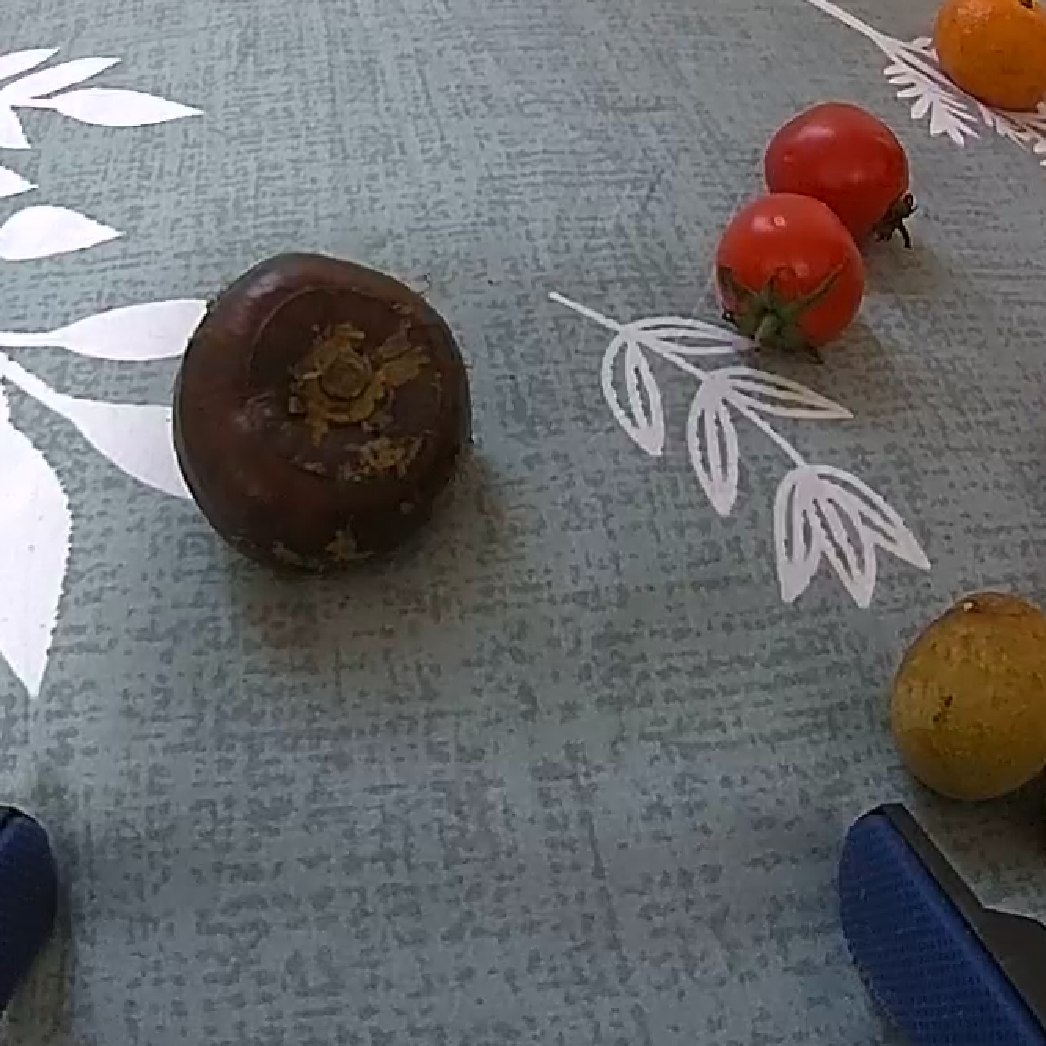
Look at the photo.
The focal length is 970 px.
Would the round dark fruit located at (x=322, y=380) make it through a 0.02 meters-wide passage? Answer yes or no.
no

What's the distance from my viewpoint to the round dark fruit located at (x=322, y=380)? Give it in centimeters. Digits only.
12.3

